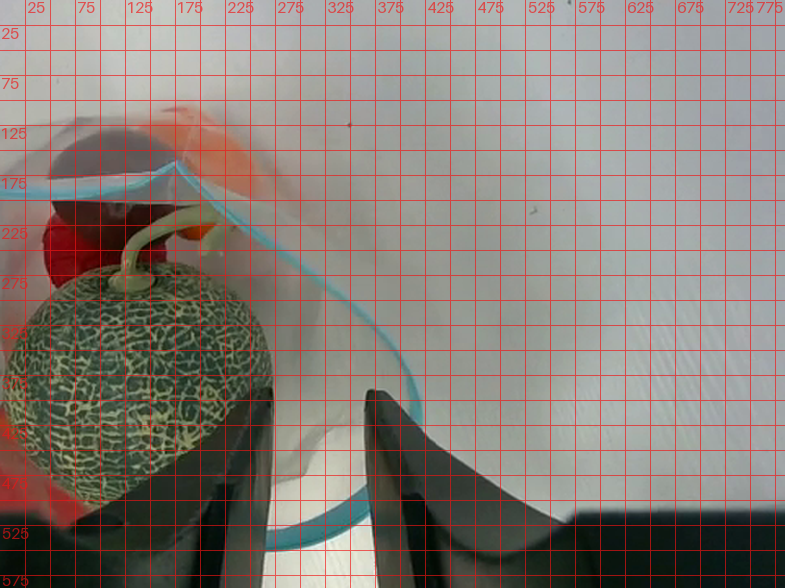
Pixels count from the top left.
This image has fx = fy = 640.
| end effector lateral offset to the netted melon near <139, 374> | Left 0.069 meters. |
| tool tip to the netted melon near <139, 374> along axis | 0.062 meters. |
